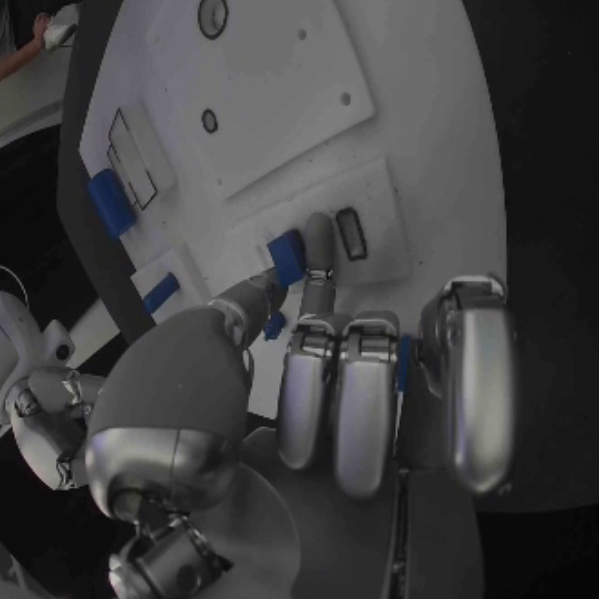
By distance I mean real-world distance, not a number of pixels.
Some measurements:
Prompt: What is the direct line distance between the spot at pixel <147, 173> and the spot at pixel <109, 186>? Roughly is fine.
Response: 91 mm

Prompt: In this picture, how far from the camera is the spot at pixel <147, 173>? Roughly is fine.
Response: 153 mm

Prompt: What's the distance from my viewpoint to the spot at pixel <213, 69>? Roughly is fine.
Response: 104 mm

Prompt: Now find how far the spot at pixel <311, 153> is from the spot at pixel <294, 244>. Roughly is fine.
Response: 40 mm

Prompt: what depth is the spot at pixel <109, 186> at
Roughly is fine.
Response: 192 mm

Prompt: Does the camera see the spot at pixel <345, 100> at a greater distance than the spot at pixel <311, 153>? True or false?
Response: false

Prompt: Camera-to-spot at pixel <274, 282> range? Roughly is fine.
Response: 131 mm

Prompt: Quick one: depth of the spot at pixel <294, 244>? Roughly is fine.
Response: 131 mm

